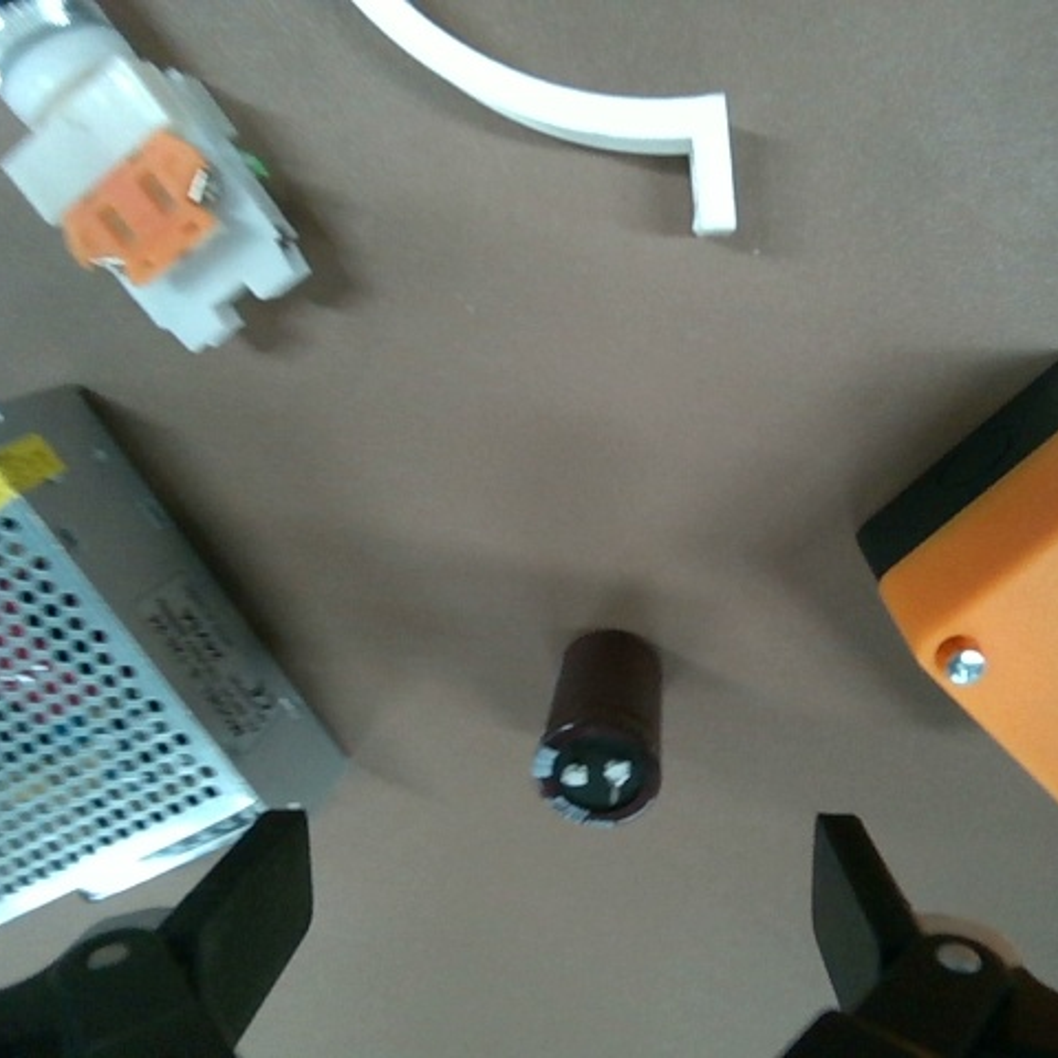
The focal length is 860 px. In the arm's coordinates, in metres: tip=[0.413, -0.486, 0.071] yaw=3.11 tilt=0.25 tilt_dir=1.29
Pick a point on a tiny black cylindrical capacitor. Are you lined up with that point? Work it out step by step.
Tiny black cylindrical capacitor: pixel (605, 726)
Where the gripper would land: (577, 770)
Offset right in the picture ~ 0.007 m
Offset up in the picture ~ 0.010 m
Picture right, in the arm's axes = (cos(yaw), sin(yaw)) = (cos(3.11), sin(3.11)) = (-1.000, 0.032)
Picture up, in the arm's axes = (-sin(yaw), cos(yaw)) = (-0.032, -1.000)
Move = offset right * picture right + offset up * picture up = 0.007 * (-1.000, 0.032) + 0.010 * (-0.032, -1.000) = (-0.007, -0.010) m
Goal = tip + move = (0.413, -0.486) + (-0.007, -0.010) = (0.406, -0.496) m
Distance to move = sqrt((-0.007)**2 + (-0.010)**2) = 0.012 m
Lined up (within 0.02 m)? 0.012 < 0.02, so yes
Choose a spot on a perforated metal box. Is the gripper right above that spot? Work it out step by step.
Perforated metal box: pixel (58, 640)
Where the gripper would land: (577, 770)
Offset right in the picture ~ -0.124 m
Offset up in the picture ~ 0.026 m
Picture right, in the arm's axes = (cos(yaw), sin(yaw)) = (cos(3.11), sin(3.11)) = (-1.000, 0.032)
Picture up, in the arm's axes = (-sin(yaw), cos(yaw)) = (-0.032, -1.000)
Move = offset right * picture right + offset up * picture up = -0.124 * (-1.000, 0.032) + 0.026 * (-0.032, -1.000) = (0.123, -0.030) m
Goal = tip + move = (0.413, -0.486) + (0.123, -0.030) = (0.536, -0.516) m
Distance to move = sqrt(0.123**2 + (-0.030)**2) = 0.127 m
Lined up (within 0.02 m)? 0.127 >= 0.02, so no
